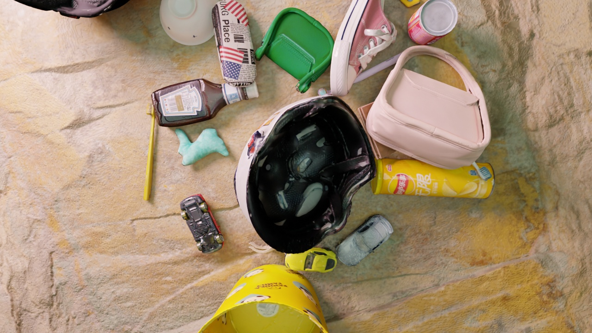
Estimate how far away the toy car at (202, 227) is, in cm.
81.8
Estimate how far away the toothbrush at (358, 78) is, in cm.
80.6
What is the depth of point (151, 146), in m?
0.815
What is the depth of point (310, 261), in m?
0.802
